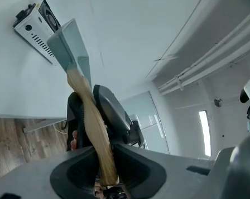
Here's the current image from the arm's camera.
Prompt: Please determine how far apart the surface at column 151, row 144 and the surface at column 133, row 84 are.
A) 4.17 m B) 18.40 m C) 8.77 m D) 1.99 m
Response: D

Prompt: Does the surface at column 151, row 144 or the surface at column 38, row 59 sit farther from the camera?
A) the surface at column 151, row 144 B) the surface at column 38, row 59
Response: A

Prompt: Is it the case that the surface at column 105, row 44 lies farther from the camera than the surface at column 138, row 94?
A) Yes B) No
Response: B

Prompt: How far does the camera sit from the surface at column 133, row 84?
A) 4.59 m B) 2.53 m
Response: B

Prompt: checking depth order, the surface at column 165, row 78 or the surface at column 44, row 125 nearer the camera?
A) the surface at column 44, row 125 B) the surface at column 165, row 78
Response: A

Prompt: The surface at column 138, row 94 and the surface at column 105, row 44: distance?
A) 2.18 m B) 4.66 m
Response: A

